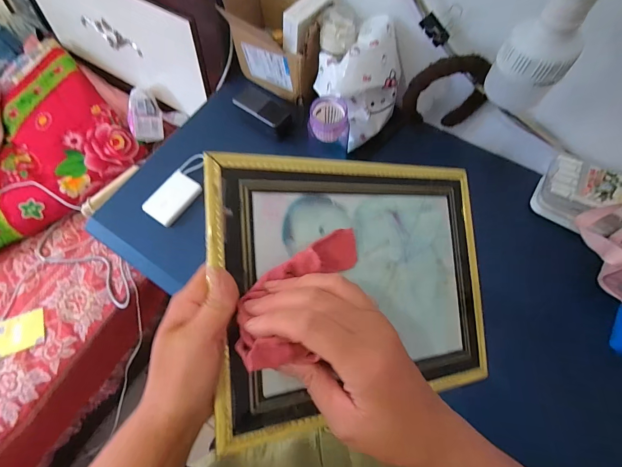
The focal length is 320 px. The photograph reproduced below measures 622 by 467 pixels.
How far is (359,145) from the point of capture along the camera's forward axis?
0.683m

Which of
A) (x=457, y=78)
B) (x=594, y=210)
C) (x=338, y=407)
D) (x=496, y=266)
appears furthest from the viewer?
(x=496, y=266)

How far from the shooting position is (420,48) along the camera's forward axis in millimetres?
587

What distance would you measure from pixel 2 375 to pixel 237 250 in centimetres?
103.0

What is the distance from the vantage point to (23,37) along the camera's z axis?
4.327 feet

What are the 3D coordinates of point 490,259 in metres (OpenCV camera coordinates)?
(0.433, 0.063, 0.779)

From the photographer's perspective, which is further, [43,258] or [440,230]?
[43,258]

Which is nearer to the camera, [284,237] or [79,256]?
[284,237]

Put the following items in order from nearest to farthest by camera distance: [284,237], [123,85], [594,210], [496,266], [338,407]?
1. [338,407]
2. [284,237]
3. [594,210]
4. [496,266]
5. [123,85]

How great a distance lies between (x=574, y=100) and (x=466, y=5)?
0.245 m

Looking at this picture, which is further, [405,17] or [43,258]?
[43,258]

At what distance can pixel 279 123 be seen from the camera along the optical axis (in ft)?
2.240

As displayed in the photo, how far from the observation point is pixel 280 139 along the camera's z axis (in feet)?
2.253

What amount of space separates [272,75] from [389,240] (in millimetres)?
608

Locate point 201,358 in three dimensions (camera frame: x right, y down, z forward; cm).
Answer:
(-6.6, 7.6, 19.5)

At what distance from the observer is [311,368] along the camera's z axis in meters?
0.203

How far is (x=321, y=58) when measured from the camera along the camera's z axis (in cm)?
59.2

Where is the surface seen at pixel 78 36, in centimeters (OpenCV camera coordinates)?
(-86.9, -73.6, 121.2)

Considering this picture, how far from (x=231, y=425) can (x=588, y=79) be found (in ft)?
2.272

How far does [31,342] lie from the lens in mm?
869

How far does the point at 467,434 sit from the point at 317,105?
55.1 centimetres

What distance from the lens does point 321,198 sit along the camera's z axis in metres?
0.265

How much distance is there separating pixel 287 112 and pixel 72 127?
30.76 inches
